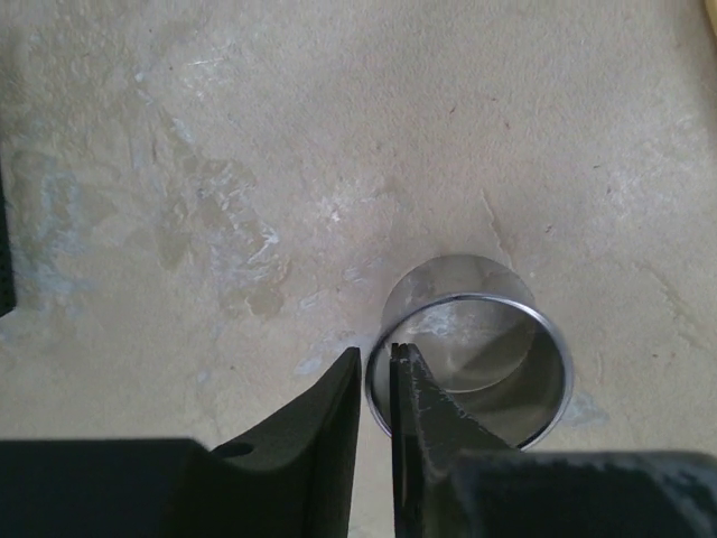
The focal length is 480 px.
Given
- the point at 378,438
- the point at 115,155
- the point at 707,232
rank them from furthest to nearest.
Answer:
the point at 378,438 > the point at 115,155 > the point at 707,232

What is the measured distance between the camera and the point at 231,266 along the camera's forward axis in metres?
0.17

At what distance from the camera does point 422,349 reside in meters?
0.17

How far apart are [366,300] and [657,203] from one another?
0.10 m

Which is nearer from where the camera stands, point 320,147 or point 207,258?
point 320,147

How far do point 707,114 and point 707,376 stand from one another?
0.09m

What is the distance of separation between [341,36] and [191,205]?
7.4cm

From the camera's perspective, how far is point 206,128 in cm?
15.8

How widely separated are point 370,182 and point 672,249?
10.2 cm

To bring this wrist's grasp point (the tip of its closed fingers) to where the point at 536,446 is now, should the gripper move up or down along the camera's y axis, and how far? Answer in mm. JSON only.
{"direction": "down", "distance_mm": 45}

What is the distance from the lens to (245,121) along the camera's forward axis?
15.5cm

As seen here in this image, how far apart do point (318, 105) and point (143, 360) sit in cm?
12.0

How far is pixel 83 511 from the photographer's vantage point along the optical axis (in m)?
0.03

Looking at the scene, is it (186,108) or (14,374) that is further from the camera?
(14,374)

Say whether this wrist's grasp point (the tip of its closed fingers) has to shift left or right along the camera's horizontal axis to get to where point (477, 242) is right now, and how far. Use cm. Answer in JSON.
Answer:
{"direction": "right", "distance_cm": 3.2}

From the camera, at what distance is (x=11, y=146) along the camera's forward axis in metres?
0.17

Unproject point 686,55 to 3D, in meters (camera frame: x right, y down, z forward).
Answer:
(0.094, -0.061, 0.128)

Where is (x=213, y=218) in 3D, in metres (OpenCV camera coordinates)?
(-0.049, -0.017, 0.169)

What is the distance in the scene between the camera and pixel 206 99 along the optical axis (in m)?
0.15

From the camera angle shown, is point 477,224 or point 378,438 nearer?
point 477,224

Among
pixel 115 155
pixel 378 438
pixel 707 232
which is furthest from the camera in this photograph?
pixel 378 438

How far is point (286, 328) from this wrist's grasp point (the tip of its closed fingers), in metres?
0.05

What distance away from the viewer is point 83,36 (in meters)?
0.15

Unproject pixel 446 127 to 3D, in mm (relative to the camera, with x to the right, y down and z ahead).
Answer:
(27, -43, 146)

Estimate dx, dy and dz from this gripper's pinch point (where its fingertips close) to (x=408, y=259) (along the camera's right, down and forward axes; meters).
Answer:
(0.010, -0.029, 0.015)

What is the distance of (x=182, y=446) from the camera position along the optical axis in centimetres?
3.6

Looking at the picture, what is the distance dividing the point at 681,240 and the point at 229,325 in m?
0.16
